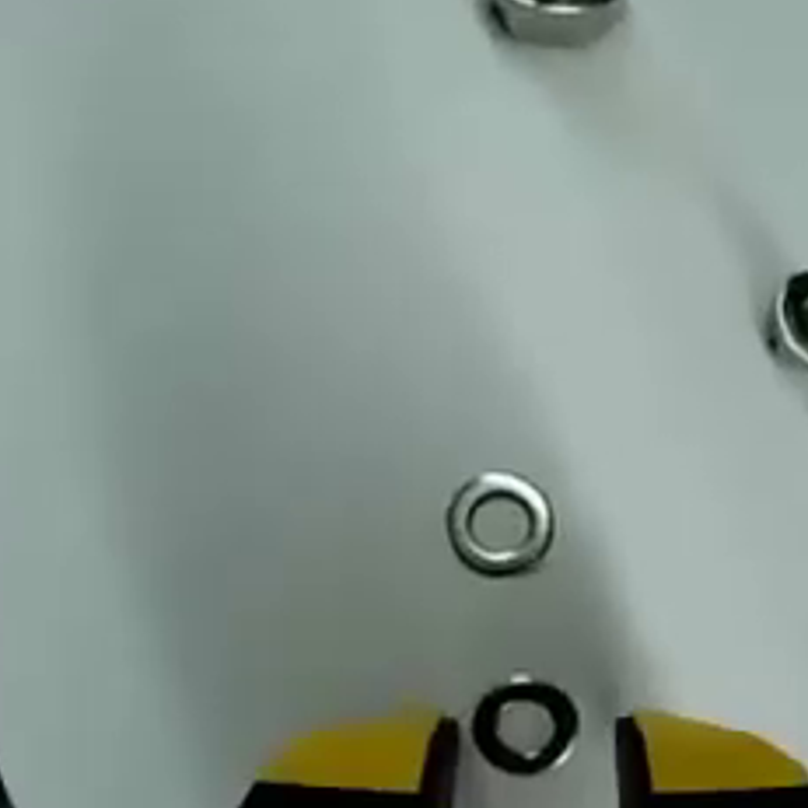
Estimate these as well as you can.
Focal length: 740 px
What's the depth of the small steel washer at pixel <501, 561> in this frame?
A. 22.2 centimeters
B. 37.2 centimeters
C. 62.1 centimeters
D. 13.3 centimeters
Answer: D. 13.3 centimeters
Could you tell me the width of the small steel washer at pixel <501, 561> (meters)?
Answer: 0.019 meters
